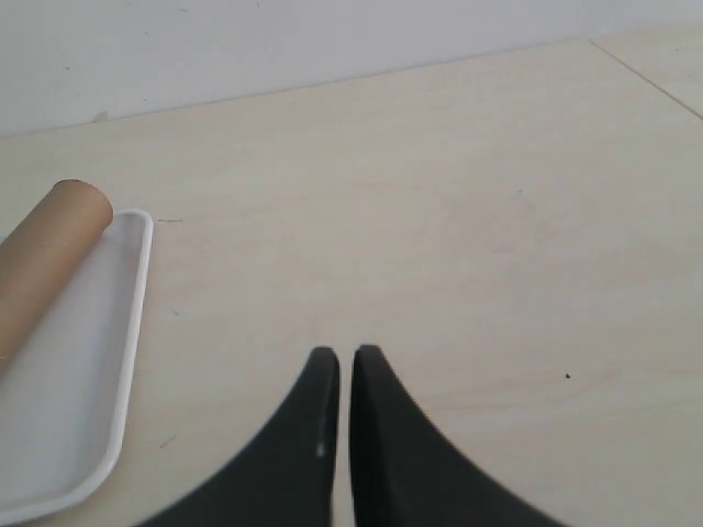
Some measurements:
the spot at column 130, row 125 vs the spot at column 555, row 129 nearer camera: spot at column 555, row 129
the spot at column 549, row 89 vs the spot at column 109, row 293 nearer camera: spot at column 109, row 293
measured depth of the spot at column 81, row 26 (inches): 23
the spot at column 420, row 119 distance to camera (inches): 22
